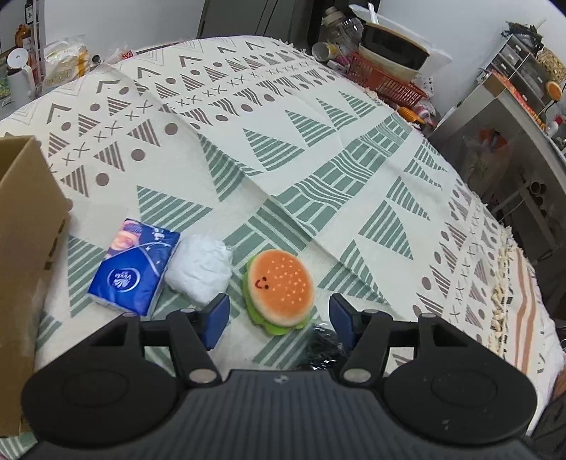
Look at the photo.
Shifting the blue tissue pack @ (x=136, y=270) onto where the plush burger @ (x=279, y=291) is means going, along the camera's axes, 100 mm right, 14 mm down and 15 mm forward.
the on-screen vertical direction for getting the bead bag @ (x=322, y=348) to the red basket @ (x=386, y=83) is up
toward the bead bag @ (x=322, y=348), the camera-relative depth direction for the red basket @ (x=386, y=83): closer
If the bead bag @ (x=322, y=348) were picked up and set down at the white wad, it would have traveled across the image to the left.
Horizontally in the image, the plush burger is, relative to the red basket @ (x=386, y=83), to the left.
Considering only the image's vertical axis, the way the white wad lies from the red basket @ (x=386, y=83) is down.
